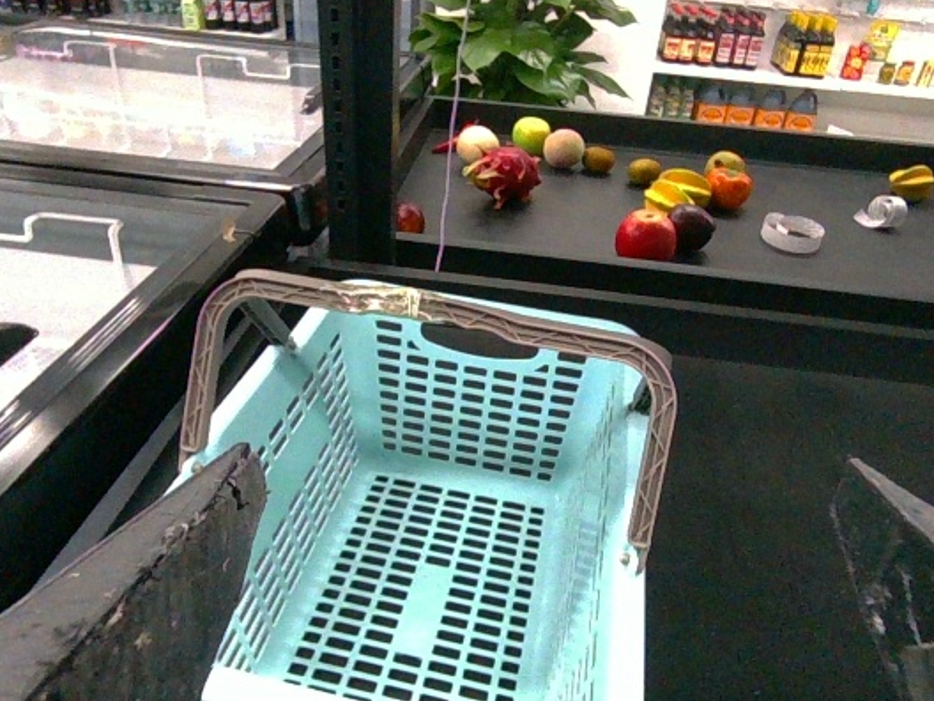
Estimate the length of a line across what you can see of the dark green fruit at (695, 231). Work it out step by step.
Physical size ~ 7.3 cm
Opposite edges: (688, 205), (699, 247)
Apparent size = sqrt((699 - 688)**2 + (247 - 205)**2) = 43 px
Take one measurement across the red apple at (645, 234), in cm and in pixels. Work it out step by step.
Physical size ~ 9.1 cm
Opposite edges: (616, 234), (674, 234)
Apparent size = 674 - 616 = 58 px
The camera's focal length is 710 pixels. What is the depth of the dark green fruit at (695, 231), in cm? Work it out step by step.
Distance from the camera = focal length * physical size / apparent size = 710 * 7.3 / 43 = 120.5 cm
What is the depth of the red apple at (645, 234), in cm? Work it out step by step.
Distance from the camera = focal length * physical size / apparent size = 710 * 9.1 / 58 = 111.4 cm
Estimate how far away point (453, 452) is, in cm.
70.0
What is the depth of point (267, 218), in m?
0.838
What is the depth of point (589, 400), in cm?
64.0
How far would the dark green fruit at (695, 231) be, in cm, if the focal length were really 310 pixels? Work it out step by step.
Distance from the camera = focal length * physical size / apparent size = 310 * 7.3 / 43 = 52.6 cm
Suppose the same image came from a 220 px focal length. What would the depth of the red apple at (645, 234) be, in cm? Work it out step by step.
Distance from the camera = focal length * physical size / apparent size = 220 * 9.1 / 58 = 34.5 cm
